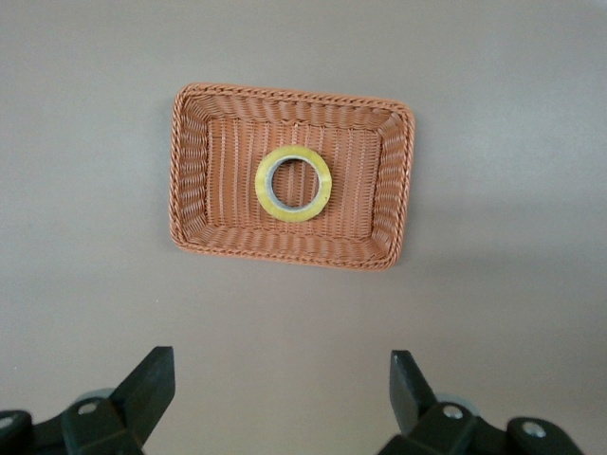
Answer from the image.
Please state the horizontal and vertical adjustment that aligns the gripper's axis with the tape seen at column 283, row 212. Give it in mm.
left: 26 / up: 56

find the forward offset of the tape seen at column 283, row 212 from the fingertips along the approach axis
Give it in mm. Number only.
404

